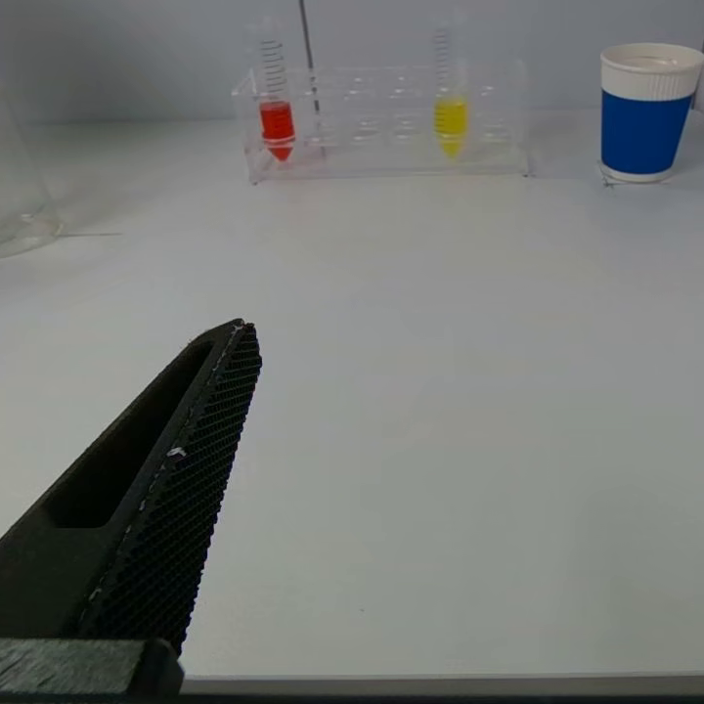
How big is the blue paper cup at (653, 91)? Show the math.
True size ≈ 11.1 cm
Edge pixels: (653, 43), (653, 180)
Size in pixels = 180 - 43 = 137 px
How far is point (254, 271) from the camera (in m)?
0.43
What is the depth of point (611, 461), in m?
0.29
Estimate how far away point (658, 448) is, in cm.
29.4
